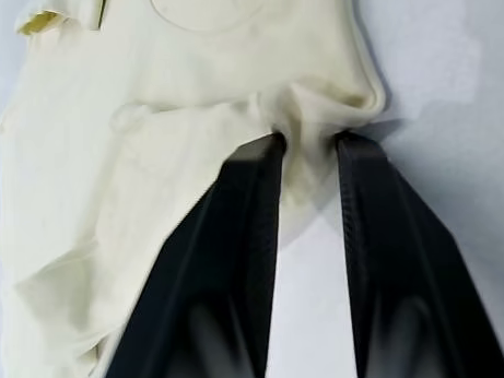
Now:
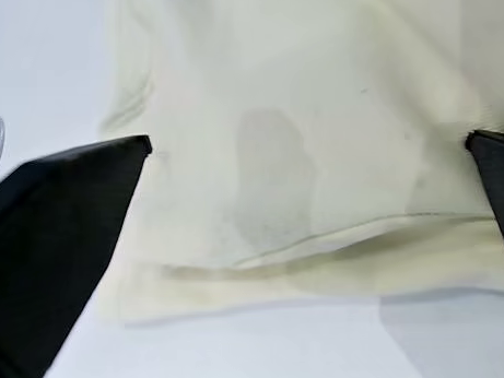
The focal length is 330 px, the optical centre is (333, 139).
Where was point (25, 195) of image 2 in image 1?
on the gripper
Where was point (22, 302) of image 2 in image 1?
on the gripper
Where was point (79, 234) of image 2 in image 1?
on the gripper
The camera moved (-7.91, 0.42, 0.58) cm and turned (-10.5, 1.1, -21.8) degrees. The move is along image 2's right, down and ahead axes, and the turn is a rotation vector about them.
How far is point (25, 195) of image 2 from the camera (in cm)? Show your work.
Match in image 1: it moves with the camera, so can't triangulate
Estimated depth ≈ 5.8 cm
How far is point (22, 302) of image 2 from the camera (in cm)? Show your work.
Match in image 1: it moves with the camera, so can't triangulate
Estimated depth ≈ 5.5 cm
